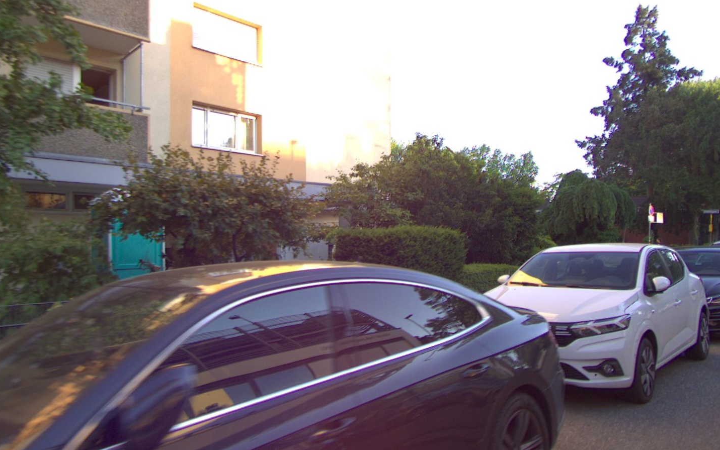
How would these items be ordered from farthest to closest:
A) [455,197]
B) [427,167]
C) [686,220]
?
[686,220] → [455,197] → [427,167]

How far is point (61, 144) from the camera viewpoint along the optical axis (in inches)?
362

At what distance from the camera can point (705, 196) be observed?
38.0m

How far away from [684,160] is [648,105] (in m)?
4.69

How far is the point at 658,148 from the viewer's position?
38.5 metres

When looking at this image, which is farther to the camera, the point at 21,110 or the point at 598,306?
the point at 21,110

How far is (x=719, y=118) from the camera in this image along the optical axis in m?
37.5

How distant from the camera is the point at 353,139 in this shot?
1986cm

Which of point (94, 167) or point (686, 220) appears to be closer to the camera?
point (94, 167)

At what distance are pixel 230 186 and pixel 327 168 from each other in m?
11.9

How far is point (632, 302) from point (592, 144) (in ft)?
145

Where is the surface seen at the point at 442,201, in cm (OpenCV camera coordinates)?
(204, -58, 1301)

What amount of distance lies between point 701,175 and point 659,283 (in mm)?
39250

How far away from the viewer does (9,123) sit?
632cm

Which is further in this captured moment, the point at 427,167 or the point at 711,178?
the point at 711,178

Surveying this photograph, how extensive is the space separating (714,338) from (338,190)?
25.7 feet

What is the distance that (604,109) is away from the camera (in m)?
44.8

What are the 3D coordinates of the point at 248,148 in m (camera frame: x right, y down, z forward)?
(-3.63, -2.39, 15.83)

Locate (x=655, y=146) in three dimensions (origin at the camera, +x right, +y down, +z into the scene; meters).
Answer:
(21.16, -5.42, 38.41)

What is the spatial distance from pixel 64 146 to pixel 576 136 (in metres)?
44.5

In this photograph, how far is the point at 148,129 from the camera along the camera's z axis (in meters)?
11.8

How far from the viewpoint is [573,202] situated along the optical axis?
37.4 metres

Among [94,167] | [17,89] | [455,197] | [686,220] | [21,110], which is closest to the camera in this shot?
[21,110]
